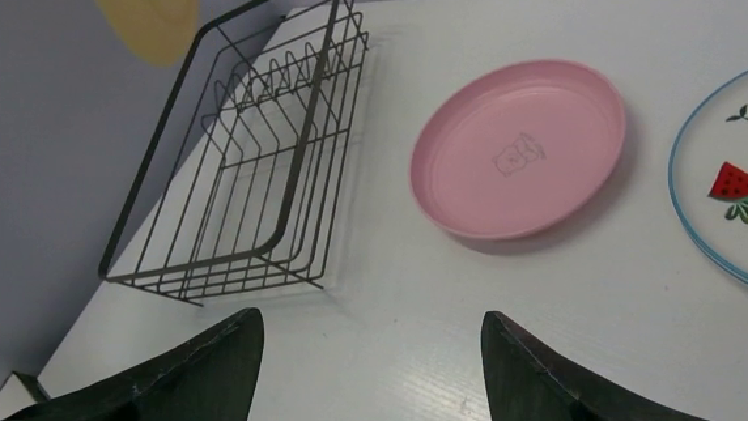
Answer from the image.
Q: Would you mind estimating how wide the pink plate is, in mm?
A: I'd say 196 mm.
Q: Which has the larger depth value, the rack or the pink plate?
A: The rack is deeper.
